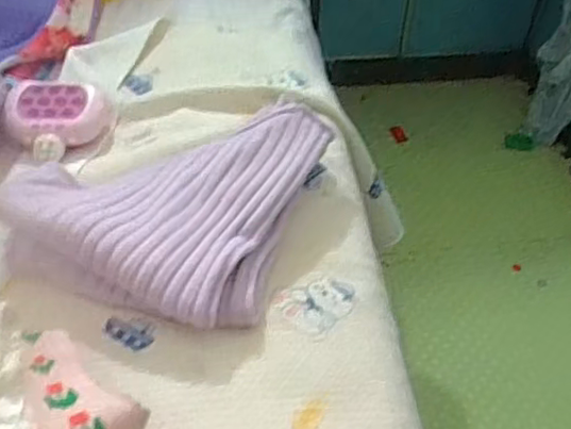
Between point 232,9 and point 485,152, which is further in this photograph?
point 485,152

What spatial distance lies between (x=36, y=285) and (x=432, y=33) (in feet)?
3.657

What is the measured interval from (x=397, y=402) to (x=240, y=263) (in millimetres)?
199

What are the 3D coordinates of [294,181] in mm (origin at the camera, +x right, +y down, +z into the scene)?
(9, -34, 726)

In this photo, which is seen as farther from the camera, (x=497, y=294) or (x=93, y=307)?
(x=497, y=294)

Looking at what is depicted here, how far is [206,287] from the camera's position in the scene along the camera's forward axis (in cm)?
63.0

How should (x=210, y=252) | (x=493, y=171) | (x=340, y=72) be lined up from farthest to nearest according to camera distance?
(x=340, y=72) > (x=493, y=171) > (x=210, y=252)

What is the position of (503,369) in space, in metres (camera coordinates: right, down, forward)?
(0.387, 0.275, 1.201)

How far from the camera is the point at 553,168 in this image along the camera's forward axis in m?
1.436

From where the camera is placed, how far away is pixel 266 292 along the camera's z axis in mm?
688

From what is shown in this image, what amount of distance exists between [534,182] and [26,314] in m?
1.085

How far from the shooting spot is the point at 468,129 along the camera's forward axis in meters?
1.497

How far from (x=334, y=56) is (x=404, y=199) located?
0.389 meters

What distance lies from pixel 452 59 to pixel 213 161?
1.006 metres

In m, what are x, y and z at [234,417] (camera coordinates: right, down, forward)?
(-0.045, 0.177, 0.600)

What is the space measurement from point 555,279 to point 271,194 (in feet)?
2.600

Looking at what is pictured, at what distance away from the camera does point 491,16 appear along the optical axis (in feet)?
4.949

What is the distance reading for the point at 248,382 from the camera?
2.047 ft

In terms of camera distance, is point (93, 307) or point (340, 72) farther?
point (340, 72)

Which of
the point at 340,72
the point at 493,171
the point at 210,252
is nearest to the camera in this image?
the point at 210,252

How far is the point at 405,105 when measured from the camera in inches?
60.97

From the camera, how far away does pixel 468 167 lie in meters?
1.443

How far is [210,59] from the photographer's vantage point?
3.035 ft
